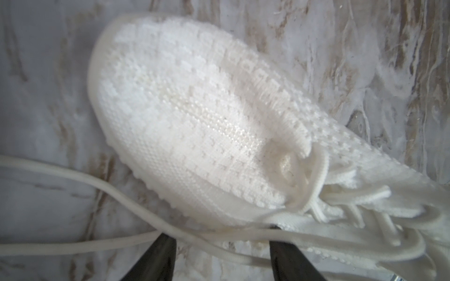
Operator: How much do the fingers need to go left or right to get in line with the knit shoe at (194, 116)? Roughly is fine. Use a full sentence.
Robot: Centering the tool tip on the knit shoe at (194, 116) calls for a sideways translation of 1 cm left.
